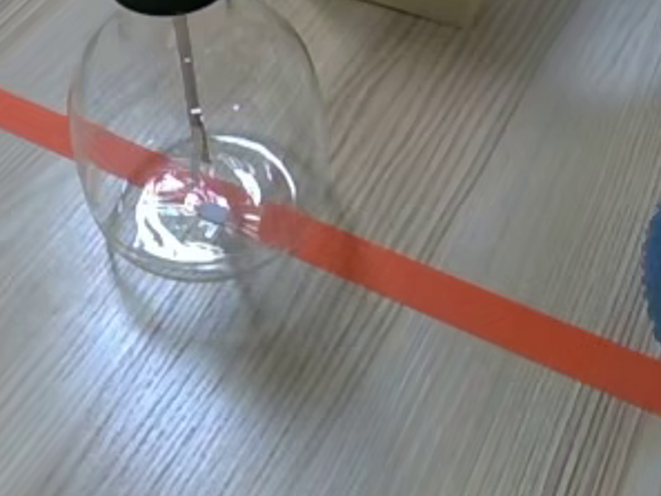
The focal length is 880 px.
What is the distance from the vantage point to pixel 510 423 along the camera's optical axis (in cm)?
30.5

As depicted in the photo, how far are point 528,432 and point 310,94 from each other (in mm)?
137

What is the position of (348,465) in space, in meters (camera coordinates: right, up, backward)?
(0.005, -0.072, -0.297)

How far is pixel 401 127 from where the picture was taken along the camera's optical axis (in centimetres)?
38.3

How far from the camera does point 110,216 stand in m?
0.314

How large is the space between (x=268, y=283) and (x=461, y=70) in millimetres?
142

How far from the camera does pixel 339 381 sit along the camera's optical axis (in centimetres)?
31.4

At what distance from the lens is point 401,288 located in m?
0.336

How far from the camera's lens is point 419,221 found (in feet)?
1.164

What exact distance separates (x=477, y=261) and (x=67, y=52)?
8.65 inches

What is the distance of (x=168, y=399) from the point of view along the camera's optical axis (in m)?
0.310

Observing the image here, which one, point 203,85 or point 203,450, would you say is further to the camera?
point 203,450

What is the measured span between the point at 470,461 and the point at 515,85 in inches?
6.97

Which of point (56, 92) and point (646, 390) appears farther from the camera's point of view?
point (56, 92)

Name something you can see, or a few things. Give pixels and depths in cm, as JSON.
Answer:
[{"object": "flask", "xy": [188, 103], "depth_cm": 28.0}]

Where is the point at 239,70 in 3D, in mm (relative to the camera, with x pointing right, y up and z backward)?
(-30, 58, -281)

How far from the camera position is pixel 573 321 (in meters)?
0.328

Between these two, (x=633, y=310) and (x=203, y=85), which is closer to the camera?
(x=203, y=85)
